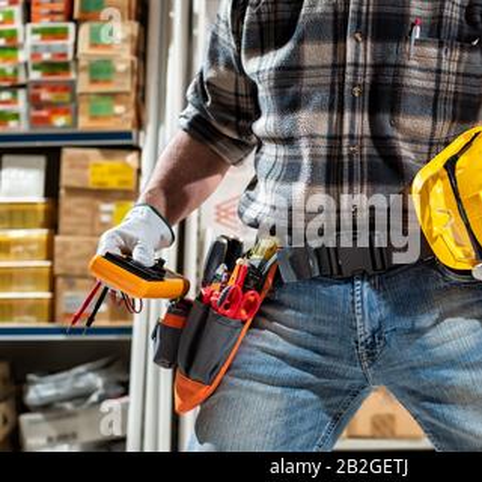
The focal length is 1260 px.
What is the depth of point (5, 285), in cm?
358.6
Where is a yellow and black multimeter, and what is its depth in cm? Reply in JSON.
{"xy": [139, 277], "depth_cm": 189.0}
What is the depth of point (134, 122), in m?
3.508
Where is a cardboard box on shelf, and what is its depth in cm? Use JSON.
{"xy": [74, 425], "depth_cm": 354.3}
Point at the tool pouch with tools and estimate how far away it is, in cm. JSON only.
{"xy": [211, 324], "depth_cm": 190.3}
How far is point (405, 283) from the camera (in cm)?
183.5
